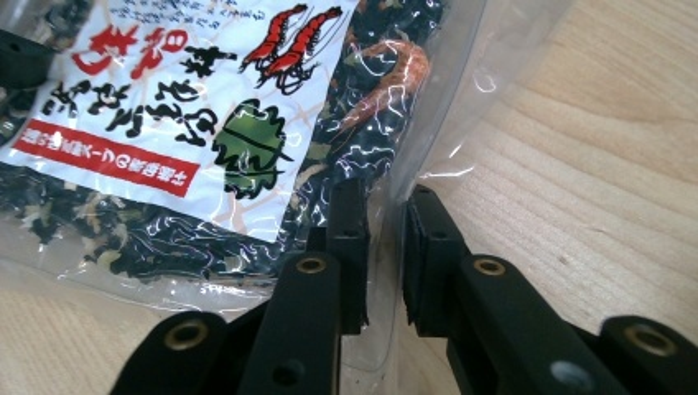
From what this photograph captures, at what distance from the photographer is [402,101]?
10.5cm

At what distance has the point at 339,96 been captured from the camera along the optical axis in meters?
0.11

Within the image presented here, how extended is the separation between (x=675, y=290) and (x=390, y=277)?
9.0 cm

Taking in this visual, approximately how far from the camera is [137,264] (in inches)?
4.12

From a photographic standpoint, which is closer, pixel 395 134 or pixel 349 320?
pixel 349 320

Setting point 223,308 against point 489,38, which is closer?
point 223,308

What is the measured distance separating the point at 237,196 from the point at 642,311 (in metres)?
0.13

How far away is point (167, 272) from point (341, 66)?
8.0 cm

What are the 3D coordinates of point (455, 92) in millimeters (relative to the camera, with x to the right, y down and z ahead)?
(39, -38, 129)

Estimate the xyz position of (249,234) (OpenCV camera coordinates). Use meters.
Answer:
(-0.027, 0.010, 0.099)

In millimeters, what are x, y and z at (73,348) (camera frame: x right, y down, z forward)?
(-97, 53, 125)

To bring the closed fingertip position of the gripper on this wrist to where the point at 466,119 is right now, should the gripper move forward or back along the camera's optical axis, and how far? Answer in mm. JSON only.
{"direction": "forward", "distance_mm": 22}

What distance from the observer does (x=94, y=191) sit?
10.9 centimetres

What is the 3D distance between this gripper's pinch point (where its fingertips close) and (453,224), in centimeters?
3.5

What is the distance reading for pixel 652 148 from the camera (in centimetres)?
12.4

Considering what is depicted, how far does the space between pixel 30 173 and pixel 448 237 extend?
0.431ft

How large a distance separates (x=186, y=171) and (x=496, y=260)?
8.6cm

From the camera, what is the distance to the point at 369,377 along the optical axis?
99 mm

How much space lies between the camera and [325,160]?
0.10 meters

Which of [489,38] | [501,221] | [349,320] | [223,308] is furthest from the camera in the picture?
[489,38]

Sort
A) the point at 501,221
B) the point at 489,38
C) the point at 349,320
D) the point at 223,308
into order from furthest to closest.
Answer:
the point at 489,38 → the point at 501,221 → the point at 223,308 → the point at 349,320

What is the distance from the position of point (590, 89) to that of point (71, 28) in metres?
0.21

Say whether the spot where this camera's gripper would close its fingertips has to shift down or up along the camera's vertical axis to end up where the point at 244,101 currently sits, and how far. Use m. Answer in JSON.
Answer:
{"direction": "up", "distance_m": 0.036}

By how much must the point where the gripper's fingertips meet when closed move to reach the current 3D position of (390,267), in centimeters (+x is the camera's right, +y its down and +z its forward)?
(0.3, 1.3, -1.4)

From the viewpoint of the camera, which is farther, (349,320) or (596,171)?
(596,171)

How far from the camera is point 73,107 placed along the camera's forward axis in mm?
123

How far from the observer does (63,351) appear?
0.12 metres
